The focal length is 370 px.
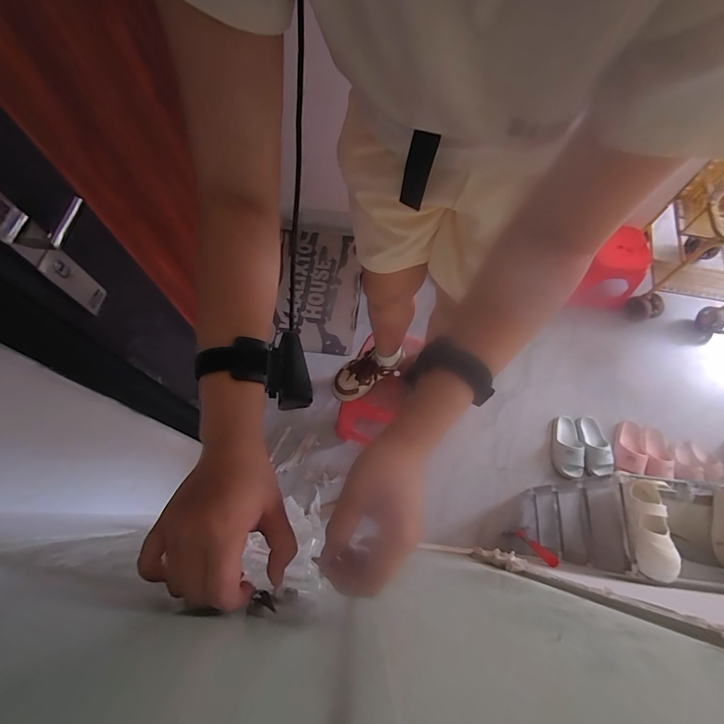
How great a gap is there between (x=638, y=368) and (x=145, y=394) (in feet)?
6.831

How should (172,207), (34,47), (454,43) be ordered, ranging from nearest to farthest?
(454,43) → (34,47) → (172,207)

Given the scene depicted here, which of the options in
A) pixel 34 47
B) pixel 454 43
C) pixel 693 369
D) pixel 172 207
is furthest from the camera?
pixel 693 369

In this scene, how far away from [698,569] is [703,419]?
2.751 ft

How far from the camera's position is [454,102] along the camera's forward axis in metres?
0.254

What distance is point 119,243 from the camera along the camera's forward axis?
92.3 cm

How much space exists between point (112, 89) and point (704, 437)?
234.1 cm

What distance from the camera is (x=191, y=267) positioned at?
124.5cm

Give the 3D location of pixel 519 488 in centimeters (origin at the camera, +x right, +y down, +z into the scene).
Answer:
(63.8, 51.2, 149.7)

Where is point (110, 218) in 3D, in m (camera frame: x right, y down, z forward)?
(-0.598, -0.341, 0.880)

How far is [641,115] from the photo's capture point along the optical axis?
20.7 centimetres

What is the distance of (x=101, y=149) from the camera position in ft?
2.725

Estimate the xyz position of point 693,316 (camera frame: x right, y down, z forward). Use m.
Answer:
(1.622, -0.225, 1.811)

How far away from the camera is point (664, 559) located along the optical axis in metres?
0.881

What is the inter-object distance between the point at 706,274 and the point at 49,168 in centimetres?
241.6

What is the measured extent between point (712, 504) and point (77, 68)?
1.983m

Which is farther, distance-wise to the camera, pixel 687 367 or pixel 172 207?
pixel 687 367

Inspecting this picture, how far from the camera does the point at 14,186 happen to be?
0.627 m

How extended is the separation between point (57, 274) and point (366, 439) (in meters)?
1.123

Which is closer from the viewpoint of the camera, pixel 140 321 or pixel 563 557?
pixel 140 321

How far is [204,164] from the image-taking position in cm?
29.6

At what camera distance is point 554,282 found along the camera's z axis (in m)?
0.303

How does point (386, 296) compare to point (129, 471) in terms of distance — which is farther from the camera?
point (129, 471)
